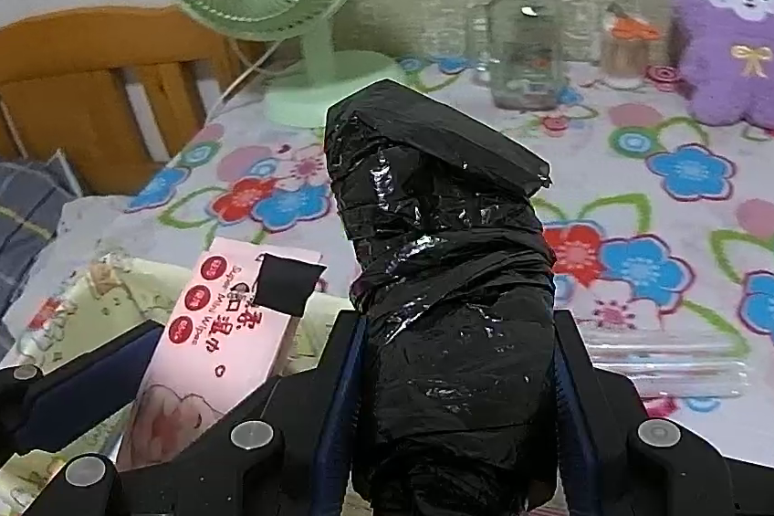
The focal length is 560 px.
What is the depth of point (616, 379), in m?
0.09
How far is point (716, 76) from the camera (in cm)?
51.8
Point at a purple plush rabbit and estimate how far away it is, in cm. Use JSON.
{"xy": [733, 5], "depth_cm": 51.0}
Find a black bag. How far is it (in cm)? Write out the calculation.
Location: (454, 286)
Edges: (365, 316), (552, 303)
Apparent span = √((552 - 365)² + (316 - 303)²) = 187 px
True span ≈ 3.8 cm
Depth = focal length · true span / apparent span = 560 · 3.8 / 187 = 11.4 cm
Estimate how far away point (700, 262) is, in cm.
38.6
